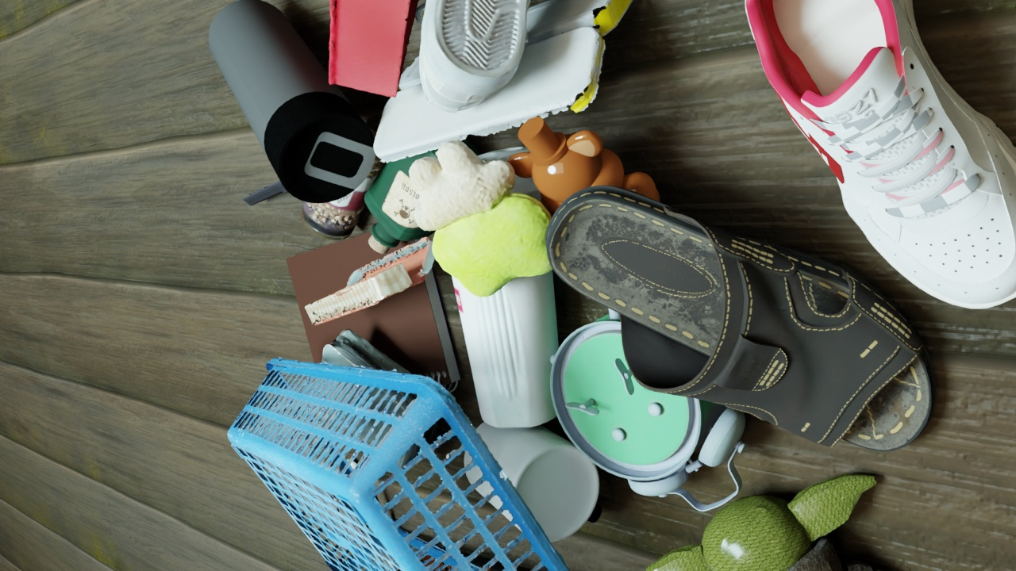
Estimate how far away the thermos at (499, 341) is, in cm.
59.1
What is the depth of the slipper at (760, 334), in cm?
45.2
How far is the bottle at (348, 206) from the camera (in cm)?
70.8
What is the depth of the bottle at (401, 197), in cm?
64.4
